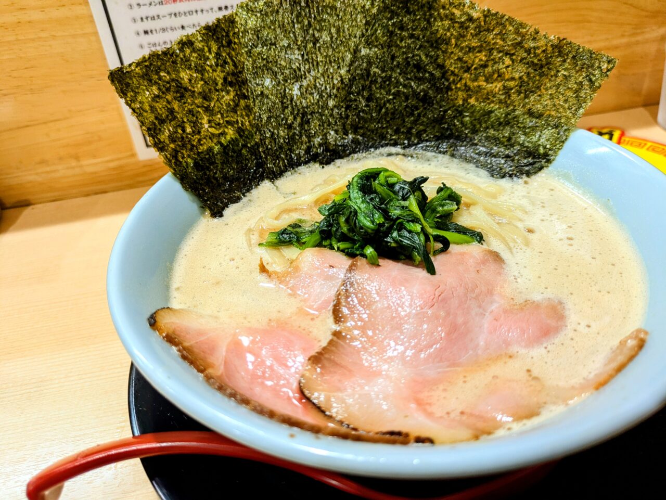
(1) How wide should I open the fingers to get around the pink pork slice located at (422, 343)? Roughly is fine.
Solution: 8 cm, roughly.
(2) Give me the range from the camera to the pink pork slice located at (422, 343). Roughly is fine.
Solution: Looks like 22 cm.
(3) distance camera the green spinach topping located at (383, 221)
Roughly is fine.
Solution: Roughly 25 cm.
